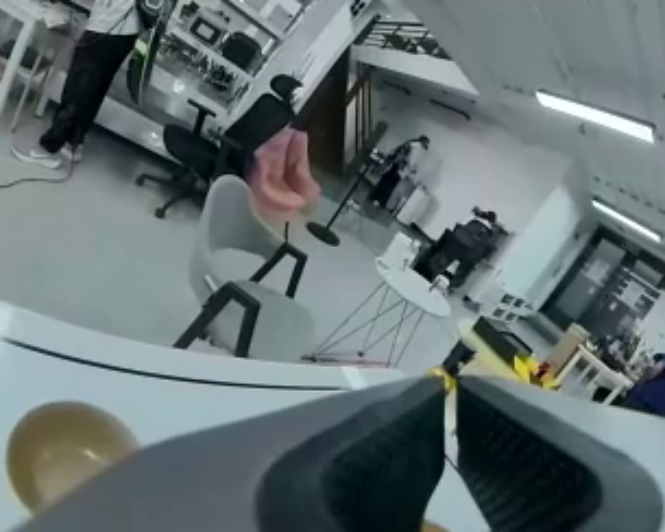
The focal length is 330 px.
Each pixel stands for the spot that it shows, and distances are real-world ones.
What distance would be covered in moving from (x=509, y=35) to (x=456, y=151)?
232.8 centimetres

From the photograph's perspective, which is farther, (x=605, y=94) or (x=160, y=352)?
(x=605, y=94)

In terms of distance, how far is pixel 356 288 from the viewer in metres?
2.943

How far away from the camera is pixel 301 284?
2534 millimetres

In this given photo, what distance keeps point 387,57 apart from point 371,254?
13.643ft

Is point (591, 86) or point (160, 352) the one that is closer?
point (160, 352)

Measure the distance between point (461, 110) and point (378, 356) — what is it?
4411mm

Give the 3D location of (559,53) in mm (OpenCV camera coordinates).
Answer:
(1797, -1804, 1941)

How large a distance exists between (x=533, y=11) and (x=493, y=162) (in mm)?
2601

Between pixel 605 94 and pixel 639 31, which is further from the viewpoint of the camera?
pixel 605 94

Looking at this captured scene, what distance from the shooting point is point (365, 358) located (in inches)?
84.23

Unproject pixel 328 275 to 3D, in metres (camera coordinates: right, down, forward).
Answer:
(-0.039, 0.084, 2.888)

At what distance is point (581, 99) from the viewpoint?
7.941 ft

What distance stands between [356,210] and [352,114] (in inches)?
99.42

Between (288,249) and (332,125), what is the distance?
5.565m

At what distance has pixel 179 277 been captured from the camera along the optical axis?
6.206ft

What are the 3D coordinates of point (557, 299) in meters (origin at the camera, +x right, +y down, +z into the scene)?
(3.348, 0.626, 4.243)

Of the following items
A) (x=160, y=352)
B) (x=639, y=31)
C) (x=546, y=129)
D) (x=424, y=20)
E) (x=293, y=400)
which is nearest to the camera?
(x=160, y=352)

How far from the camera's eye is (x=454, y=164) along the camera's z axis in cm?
468.4

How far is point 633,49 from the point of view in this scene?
134.6cm

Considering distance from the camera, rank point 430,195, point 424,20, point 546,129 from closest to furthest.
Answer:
1. point 424,20
2. point 546,129
3. point 430,195

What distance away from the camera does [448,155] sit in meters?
4.780

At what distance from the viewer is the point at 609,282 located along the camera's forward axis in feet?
12.032
